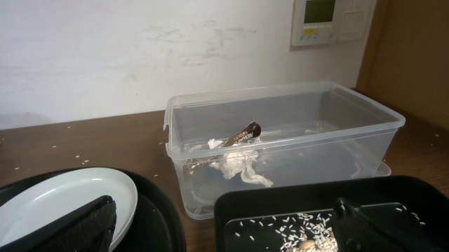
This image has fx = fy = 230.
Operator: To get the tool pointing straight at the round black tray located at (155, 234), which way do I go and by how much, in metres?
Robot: Left by 0.084 m / down by 0.169 m
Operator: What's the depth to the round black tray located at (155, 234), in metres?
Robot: Around 0.280 m
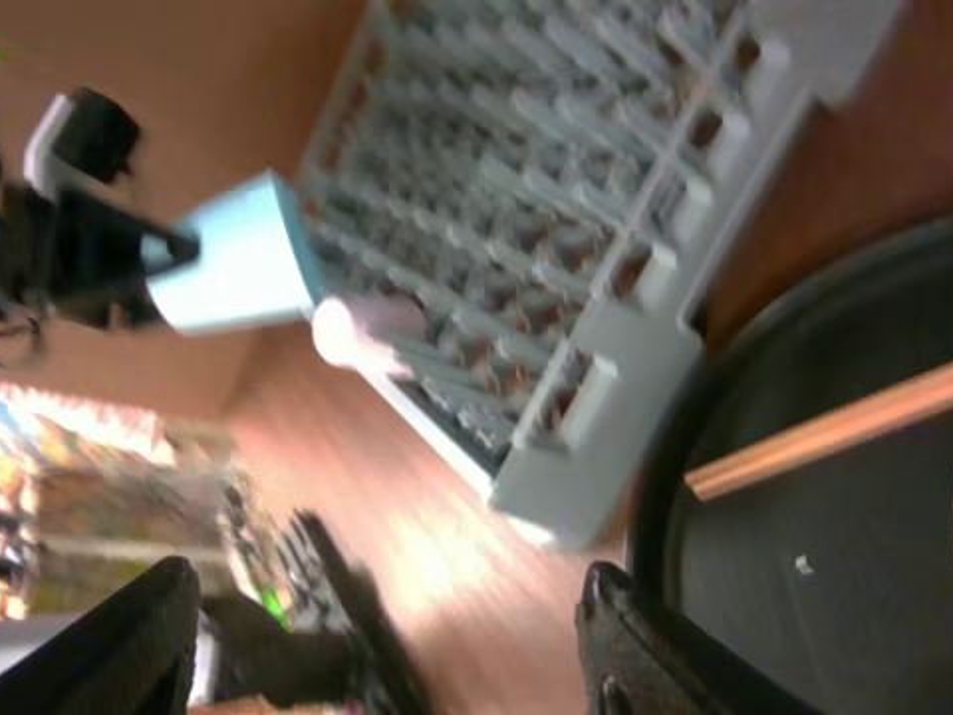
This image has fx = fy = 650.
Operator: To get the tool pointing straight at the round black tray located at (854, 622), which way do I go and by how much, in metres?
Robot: Right by 0.224 m / down by 0.171 m
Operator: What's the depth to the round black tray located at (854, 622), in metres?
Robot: Around 0.305 m
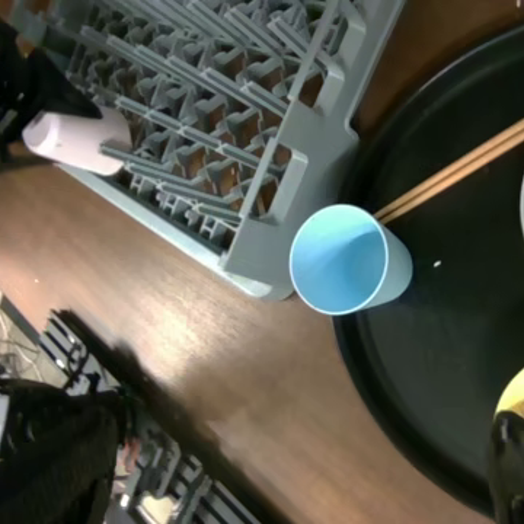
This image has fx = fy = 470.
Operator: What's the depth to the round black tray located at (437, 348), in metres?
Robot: Around 0.375 m
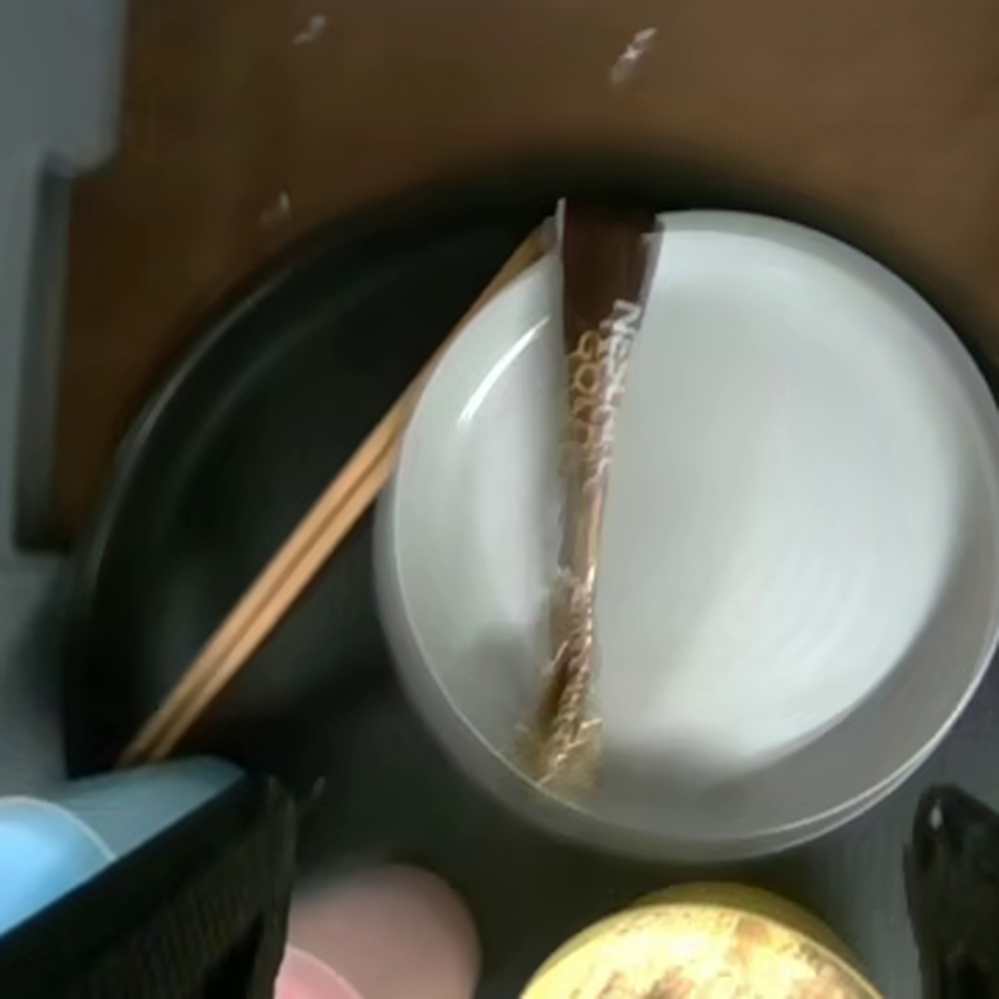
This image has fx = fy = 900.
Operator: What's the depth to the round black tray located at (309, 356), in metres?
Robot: Around 0.323 m
